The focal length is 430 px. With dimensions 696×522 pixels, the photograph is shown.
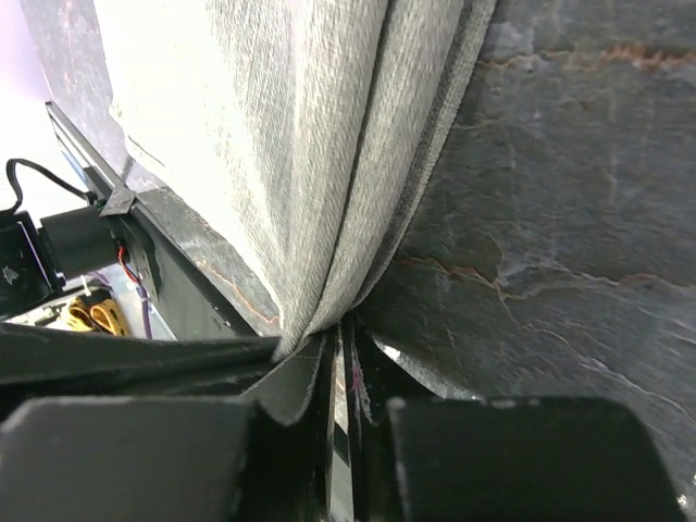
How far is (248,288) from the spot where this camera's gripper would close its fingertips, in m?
0.090

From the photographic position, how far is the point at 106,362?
97 mm

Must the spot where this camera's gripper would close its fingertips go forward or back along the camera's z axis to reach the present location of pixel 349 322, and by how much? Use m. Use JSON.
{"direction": "back", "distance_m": 0.021}

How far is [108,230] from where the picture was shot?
408 millimetres

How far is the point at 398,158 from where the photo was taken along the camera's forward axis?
93 mm

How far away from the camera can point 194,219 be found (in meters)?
0.253

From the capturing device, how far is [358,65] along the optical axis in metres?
0.083

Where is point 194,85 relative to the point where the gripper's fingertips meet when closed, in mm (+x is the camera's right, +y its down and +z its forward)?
(-62, -95, 28)

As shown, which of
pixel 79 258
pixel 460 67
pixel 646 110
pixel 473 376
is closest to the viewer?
pixel 646 110

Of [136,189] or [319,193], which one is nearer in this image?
[319,193]

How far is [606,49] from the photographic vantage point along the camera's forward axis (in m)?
0.065

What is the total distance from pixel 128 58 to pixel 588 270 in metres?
0.239

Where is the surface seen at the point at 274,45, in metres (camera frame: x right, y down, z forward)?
(-0.020, -0.062, 0.120)

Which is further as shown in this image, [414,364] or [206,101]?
[206,101]

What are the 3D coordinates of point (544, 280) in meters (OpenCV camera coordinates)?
(0.041, 0.004, 0.088)

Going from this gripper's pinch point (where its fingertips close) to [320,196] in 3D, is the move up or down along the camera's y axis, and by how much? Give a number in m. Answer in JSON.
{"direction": "up", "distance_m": 0.036}

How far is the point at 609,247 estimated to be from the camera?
7.5cm

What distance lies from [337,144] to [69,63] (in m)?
0.410

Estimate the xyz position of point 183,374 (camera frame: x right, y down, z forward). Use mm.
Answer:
(-42, 29, 108)

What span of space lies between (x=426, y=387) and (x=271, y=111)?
0.095 metres

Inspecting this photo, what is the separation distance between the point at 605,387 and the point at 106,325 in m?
0.694

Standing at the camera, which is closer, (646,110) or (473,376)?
(646,110)

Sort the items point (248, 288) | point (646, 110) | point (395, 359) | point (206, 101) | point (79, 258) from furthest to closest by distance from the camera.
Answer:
point (79, 258)
point (248, 288)
point (206, 101)
point (395, 359)
point (646, 110)

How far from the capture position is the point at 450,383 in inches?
4.82

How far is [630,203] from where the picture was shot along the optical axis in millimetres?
70

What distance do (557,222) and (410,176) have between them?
3.4cm

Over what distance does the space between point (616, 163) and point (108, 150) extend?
414 millimetres
